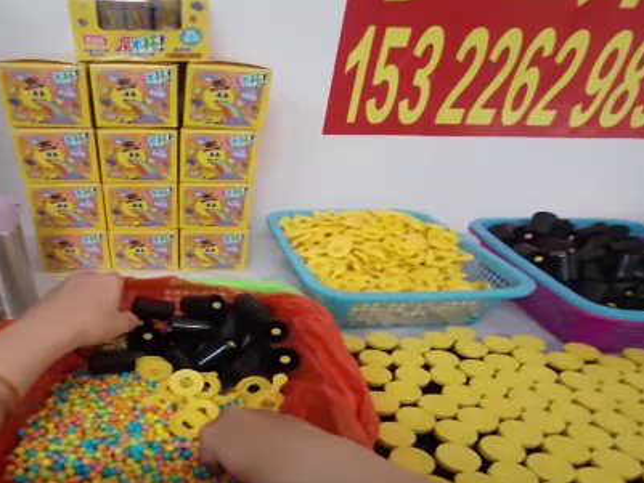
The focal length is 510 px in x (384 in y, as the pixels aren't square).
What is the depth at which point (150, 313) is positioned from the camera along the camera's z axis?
53.0cm

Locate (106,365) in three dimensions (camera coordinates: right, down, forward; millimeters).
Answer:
(-211, 162, 455)

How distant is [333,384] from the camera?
391 millimetres

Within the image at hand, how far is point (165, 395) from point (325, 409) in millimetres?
148

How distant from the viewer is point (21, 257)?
53.8 cm

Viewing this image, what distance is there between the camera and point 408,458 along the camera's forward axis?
379mm

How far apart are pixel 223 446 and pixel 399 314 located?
38.3 cm

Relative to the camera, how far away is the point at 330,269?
679 mm

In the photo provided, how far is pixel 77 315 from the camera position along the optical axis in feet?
1.096

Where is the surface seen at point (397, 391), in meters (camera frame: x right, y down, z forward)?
(0.067, 0.183, 0.465)

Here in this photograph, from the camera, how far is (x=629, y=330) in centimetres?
62.4

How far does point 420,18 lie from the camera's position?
0.836 m

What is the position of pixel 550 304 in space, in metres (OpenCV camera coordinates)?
(0.257, 0.105, 0.661)

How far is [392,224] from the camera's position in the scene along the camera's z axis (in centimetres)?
79.3
